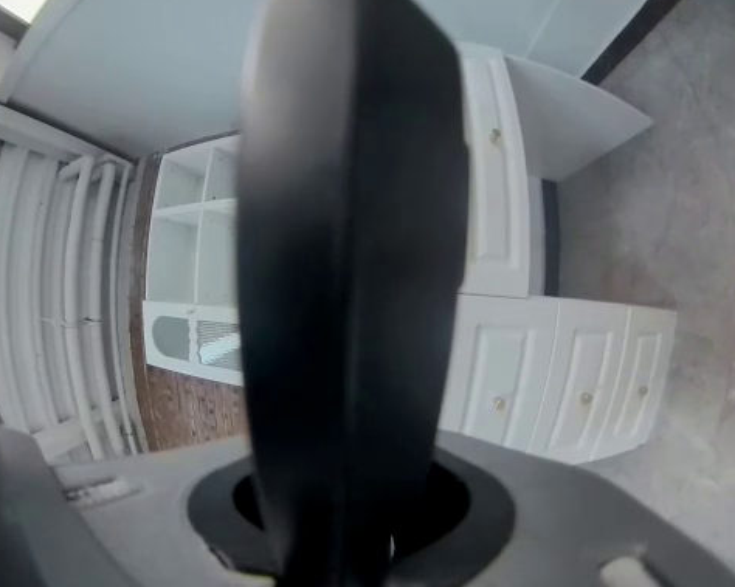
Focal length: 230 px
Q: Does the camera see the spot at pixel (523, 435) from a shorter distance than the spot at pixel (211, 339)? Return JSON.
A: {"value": true}
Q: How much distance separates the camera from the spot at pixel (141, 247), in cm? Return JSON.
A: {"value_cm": 118.0}
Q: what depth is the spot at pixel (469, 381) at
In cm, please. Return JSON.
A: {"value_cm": 39.1}
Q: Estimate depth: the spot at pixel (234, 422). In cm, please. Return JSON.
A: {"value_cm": 113.2}
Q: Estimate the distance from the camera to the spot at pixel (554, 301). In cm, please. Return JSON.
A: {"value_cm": 38.0}
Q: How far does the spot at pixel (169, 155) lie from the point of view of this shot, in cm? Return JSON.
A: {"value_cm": 83.1}
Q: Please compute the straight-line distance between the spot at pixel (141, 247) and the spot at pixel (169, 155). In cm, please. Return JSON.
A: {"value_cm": 75.0}
